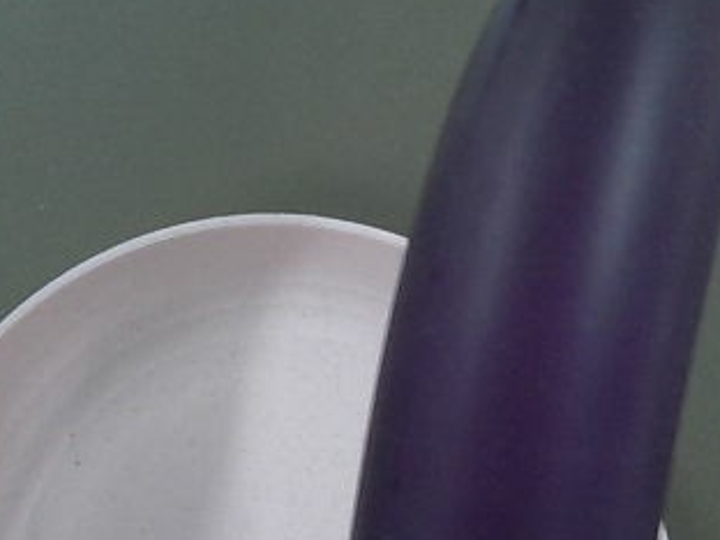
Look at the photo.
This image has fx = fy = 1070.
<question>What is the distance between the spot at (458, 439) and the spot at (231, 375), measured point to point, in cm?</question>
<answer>About 21.2 centimeters</answer>
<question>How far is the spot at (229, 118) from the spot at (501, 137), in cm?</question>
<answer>About 23.3 centimeters</answer>
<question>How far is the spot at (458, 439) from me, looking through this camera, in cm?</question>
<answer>About 8.9 centimeters</answer>
